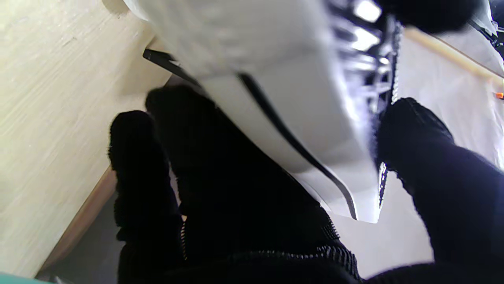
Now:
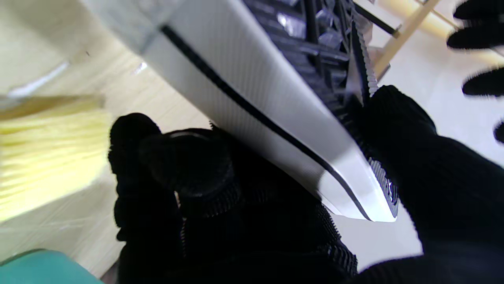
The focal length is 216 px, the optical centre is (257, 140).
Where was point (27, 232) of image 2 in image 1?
out of view
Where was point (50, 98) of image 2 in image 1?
out of view
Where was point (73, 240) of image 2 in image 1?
out of view
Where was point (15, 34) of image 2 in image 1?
out of view
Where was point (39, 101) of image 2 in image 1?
out of view
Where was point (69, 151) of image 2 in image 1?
out of view
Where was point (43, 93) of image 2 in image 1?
out of view
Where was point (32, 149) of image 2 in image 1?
out of view
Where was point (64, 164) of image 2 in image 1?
out of view
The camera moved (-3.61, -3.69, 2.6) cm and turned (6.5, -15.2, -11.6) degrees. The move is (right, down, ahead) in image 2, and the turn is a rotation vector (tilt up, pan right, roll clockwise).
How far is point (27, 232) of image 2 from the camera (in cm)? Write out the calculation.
Match in image 1: out of view, so can't triangulate
Depth by eye ≈ 17.4 cm
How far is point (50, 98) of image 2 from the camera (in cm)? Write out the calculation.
Match in image 1: out of view, so can't triangulate
Depth by eye ≈ 12.3 cm
